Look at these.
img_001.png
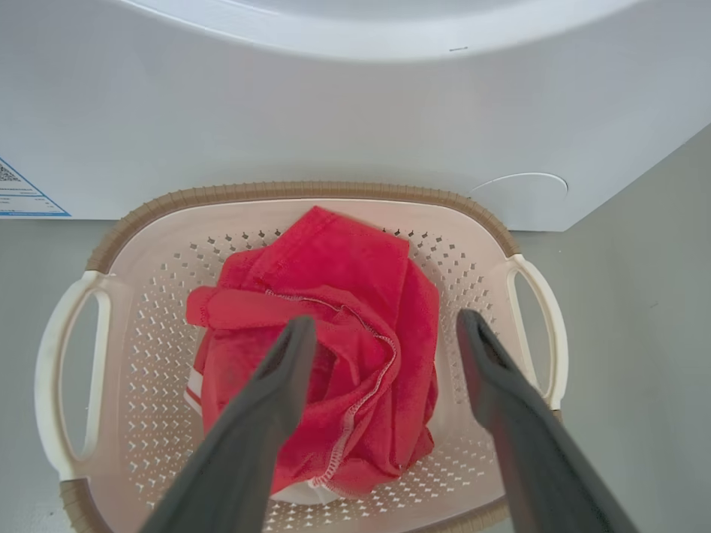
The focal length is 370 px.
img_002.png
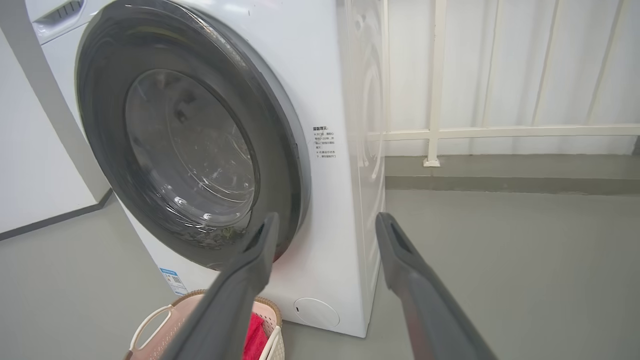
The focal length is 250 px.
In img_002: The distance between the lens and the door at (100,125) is 0.428 meters.
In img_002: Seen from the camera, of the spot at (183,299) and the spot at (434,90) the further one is the spot at (434,90).
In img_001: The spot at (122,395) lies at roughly 0.222 meters from the camera.
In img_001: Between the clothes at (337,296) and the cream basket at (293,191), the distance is 0.076 meters.
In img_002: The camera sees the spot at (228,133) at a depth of 0.400 meters.
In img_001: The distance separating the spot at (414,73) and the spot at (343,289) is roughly 0.141 meters.
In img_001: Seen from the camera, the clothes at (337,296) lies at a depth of 0.238 meters.
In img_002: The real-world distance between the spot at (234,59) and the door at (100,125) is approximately 0.334 meters.
